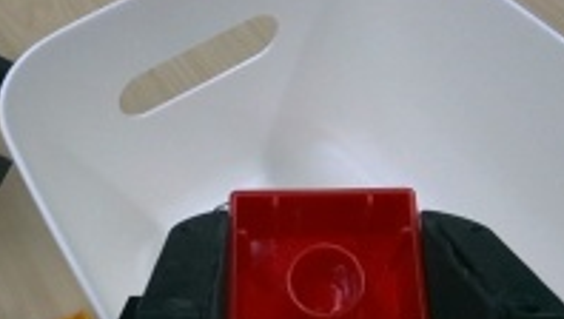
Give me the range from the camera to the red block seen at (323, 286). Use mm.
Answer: About 98 millimeters.
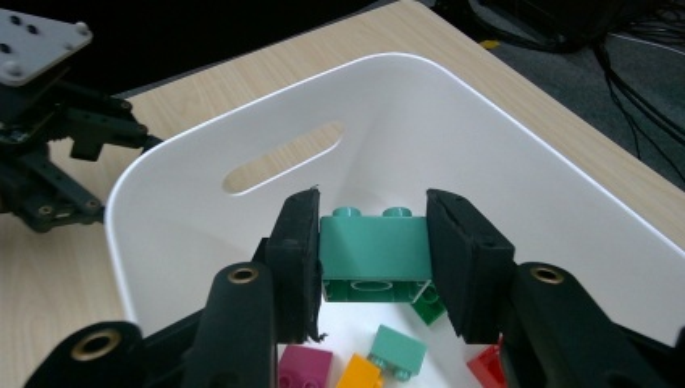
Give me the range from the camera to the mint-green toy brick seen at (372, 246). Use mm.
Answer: About 96 millimeters.
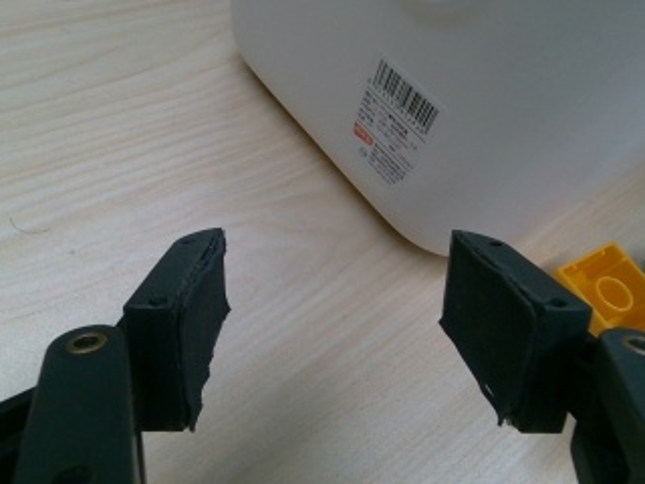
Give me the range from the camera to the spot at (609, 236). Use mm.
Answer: About 201 millimeters.
